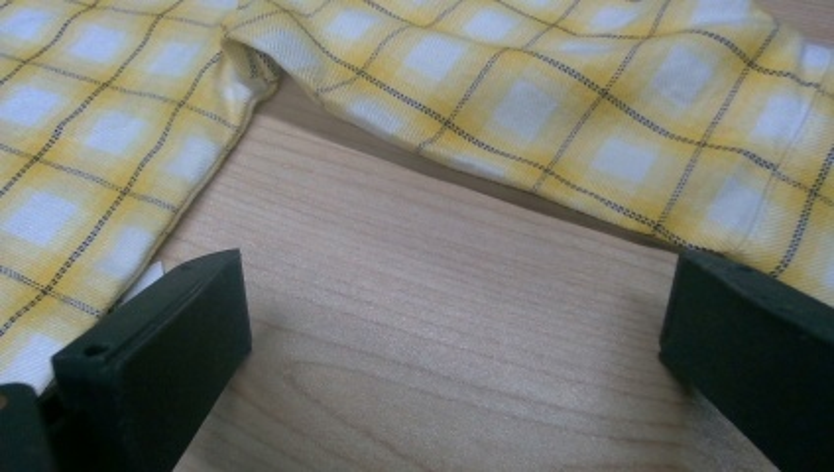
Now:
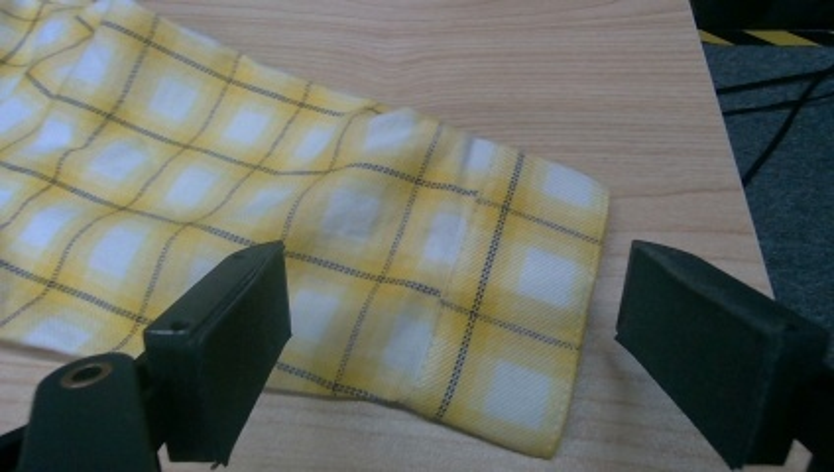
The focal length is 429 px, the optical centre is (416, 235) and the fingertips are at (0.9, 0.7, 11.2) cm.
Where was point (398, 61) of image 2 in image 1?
out of view
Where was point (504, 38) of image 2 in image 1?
out of view
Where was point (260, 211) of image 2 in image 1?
[587, 52]
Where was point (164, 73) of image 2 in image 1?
out of view
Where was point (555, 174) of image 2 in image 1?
out of view
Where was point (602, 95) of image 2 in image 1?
out of view
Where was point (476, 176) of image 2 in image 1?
[815, 71]
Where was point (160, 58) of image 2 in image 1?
out of view
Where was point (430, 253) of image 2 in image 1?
[763, 130]
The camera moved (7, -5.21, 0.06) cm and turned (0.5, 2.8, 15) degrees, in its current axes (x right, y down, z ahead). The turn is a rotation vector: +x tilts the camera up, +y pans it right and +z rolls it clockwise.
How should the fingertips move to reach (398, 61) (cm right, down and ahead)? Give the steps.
In image 1: out of view, so can't triangulate
Estimated depth ~ 16.1 cm
Right of the camera = (x - centre x) * depth / focal length = (398 - 416) * 16.1 / 429 = -0.7 cm
Down from the camera = (y - centre y) * depth / focal length = (61 - 235) * 16.1 / 429 = -6.5 cm
From the fingertips = (right, down, depth) - fingertips = (-0.7, -6.5, 16.1) - (0.9, 0.7, 11.2) = (-1.6, -7.2, 4.9) cm
If I closed now, would that point be between the fingertips? no
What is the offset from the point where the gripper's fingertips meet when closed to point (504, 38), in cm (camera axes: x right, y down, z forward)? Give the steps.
In image 1: out of view, so can't triangulate
Estimated depth ~ 16.2 cm
Right of the camera = (x - centre x) * depth / focal length = (504 - 416) * 16.2 / 429 = 3.3 cm
Down from the camera = (y - centre y) * depth / focal length = (38 - 235) * 16.2 / 429 = -7.4 cm
From the fingertips = (right, down, depth) - fingertips = (3.3, -7.4, 16.2) - (0.9, 0.7, 11.2) = (2.4, -8.1, 5.0) cm
If I closed now, would that point be between the fingertips? no
